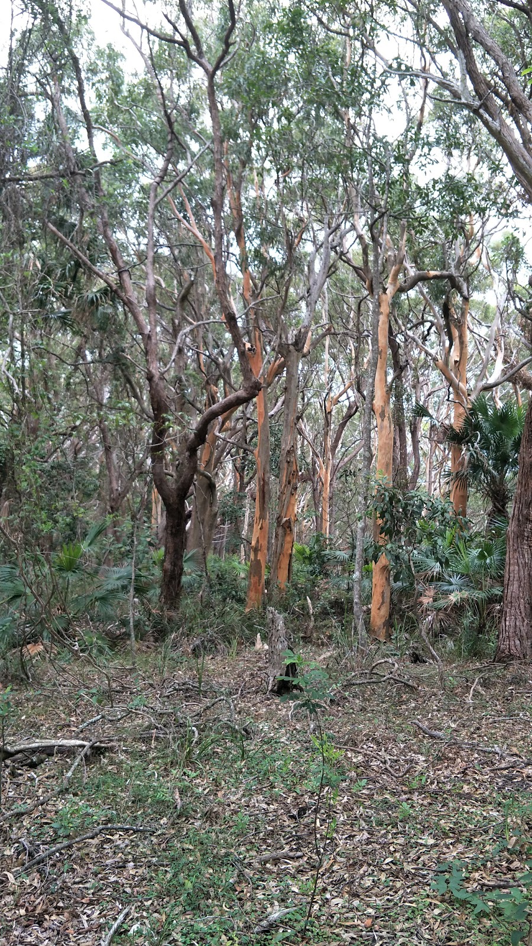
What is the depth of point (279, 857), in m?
3.846
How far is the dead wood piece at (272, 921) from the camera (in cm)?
325.2
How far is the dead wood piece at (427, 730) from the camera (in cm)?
548.4
